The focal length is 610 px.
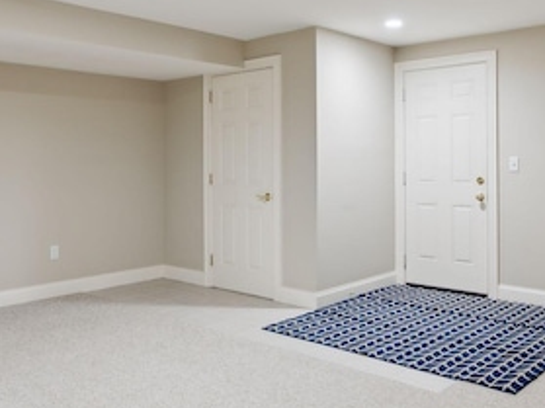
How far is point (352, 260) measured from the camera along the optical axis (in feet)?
17.1

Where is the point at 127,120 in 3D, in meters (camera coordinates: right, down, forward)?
(-1.39, -0.82, 5.92)

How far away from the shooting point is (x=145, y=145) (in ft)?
20.0

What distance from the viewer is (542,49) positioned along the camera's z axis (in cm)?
470

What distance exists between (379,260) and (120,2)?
3091 mm

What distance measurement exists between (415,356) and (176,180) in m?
3.29

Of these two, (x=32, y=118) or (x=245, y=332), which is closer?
(x=245, y=332)

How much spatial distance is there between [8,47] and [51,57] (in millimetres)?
433

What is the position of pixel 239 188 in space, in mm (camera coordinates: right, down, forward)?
(-290, -150, 5487)

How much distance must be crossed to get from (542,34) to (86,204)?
4.17 metres

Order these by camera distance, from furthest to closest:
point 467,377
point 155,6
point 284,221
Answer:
point 284,221, point 155,6, point 467,377

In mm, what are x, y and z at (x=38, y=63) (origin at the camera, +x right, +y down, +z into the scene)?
(-1927, -1170, 5054)

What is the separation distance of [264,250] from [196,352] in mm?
1573

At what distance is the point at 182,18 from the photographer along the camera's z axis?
4.52 metres

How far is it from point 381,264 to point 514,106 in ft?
5.90

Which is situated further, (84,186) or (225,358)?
(84,186)

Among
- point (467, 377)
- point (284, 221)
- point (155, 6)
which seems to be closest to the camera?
point (467, 377)

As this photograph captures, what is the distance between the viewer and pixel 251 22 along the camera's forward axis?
183 inches

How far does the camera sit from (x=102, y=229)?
19.0ft

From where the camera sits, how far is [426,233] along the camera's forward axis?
548 cm

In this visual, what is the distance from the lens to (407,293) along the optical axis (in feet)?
17.4

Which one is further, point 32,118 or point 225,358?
point 32,118

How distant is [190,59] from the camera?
4.91 m
